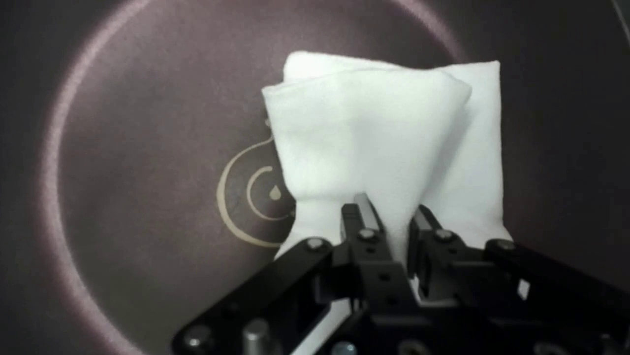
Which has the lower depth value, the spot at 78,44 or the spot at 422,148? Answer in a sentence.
The spot at 422,148 sits closer.
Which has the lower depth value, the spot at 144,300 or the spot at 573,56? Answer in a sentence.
The spot at 573,56 sits closer.
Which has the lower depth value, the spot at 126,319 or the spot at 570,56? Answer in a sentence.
The spot at 570,56 sits closer.
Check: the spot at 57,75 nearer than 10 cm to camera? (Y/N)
N
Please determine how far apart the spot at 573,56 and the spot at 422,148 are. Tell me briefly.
Roughly 7.6 cm in a straight line.
